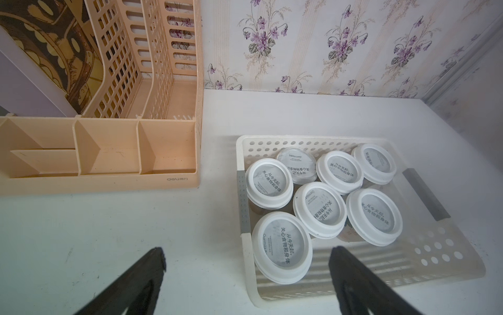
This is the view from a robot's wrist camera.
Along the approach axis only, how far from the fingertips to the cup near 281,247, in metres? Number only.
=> 0.076
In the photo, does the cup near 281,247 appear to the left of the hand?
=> no
